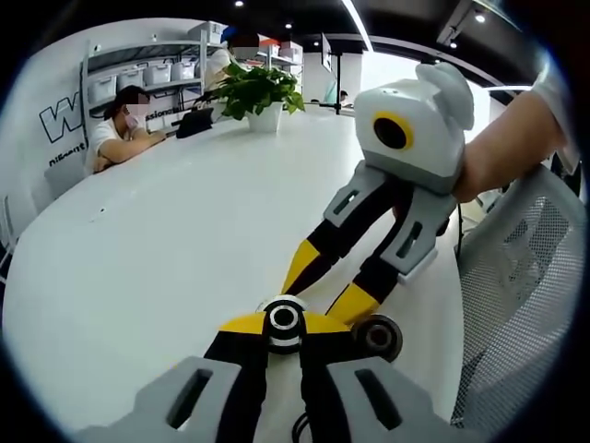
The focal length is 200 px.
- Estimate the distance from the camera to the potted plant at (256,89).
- 57.2 cm
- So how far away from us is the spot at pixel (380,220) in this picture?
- 24.9 cm
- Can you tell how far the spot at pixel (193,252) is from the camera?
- 19.4 cm
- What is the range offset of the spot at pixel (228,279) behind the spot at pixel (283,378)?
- 6.8 cm
